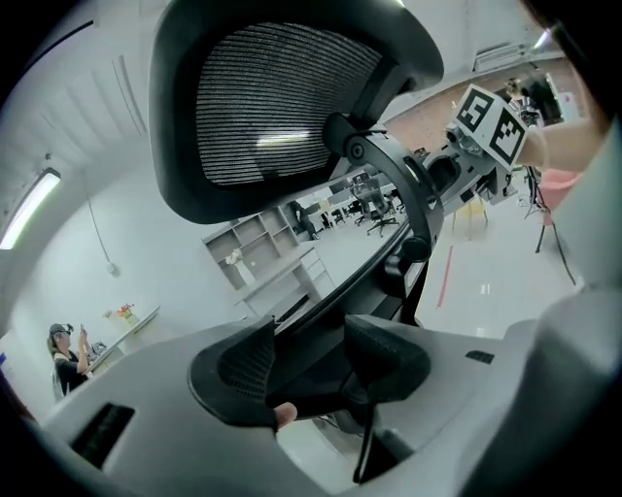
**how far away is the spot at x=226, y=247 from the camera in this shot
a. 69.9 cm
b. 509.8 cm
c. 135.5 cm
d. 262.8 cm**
c

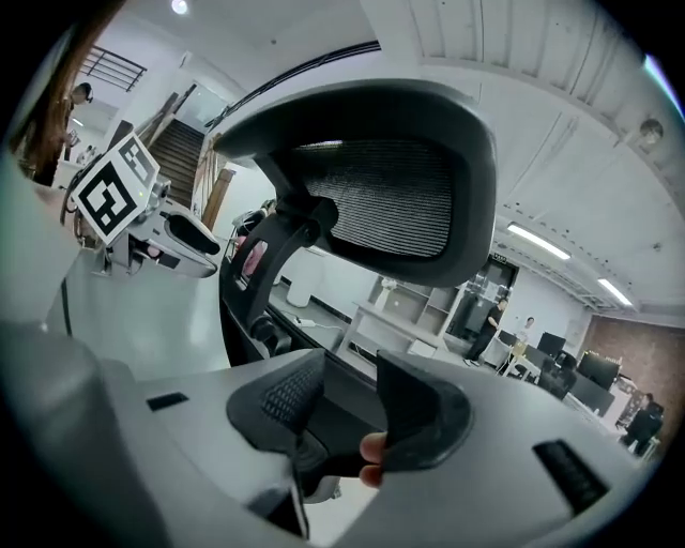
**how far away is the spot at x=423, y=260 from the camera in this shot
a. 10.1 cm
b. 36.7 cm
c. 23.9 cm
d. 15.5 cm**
d

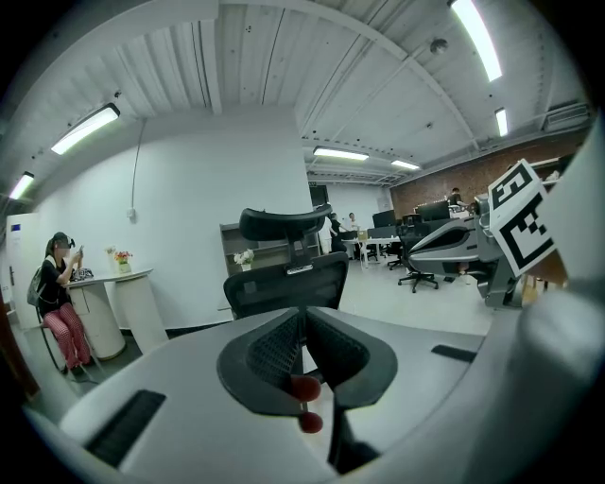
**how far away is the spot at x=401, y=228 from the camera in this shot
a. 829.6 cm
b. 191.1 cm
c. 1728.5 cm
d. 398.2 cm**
b

